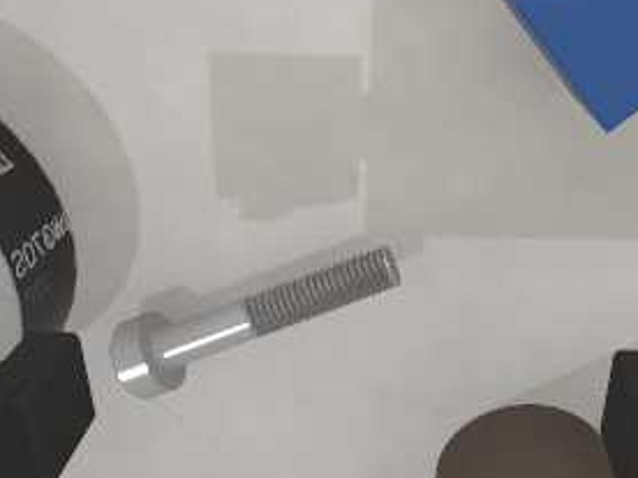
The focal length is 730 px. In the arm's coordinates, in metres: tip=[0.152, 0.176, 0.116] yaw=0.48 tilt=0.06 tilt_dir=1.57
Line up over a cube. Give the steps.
Cube: pixel (622, 5)
Spot straight below the gripper: (361, 275)
Gap right in the image ≈ 0.044 m
Gap up in the image ≈ 0.061 m
Image right, in the arm's axes = (cos(yaw), sin(yaw)) = (cos(0.48), sin(0.48)) = (0.887, 0.462)
Image up, in the arm's axes = (-sin(yaw), cos(yaw)) = (-0.462, 0.887)
Move = gap right · image right + gap up · image up = 0.044 · (0.887, 0.462) + 0.061 · (-0.462, 0.887) = (0.011, 0.074) m
New position = tip + move = (0.152, 0.176) + (0.011, 0.074) = (0.163, 0.250) m
Length of the move = √(0.011² + 0.074²) = 0.075 m
Lined up to begin with (within 0.02 m)? 0.075 ≥ 0.02, so no
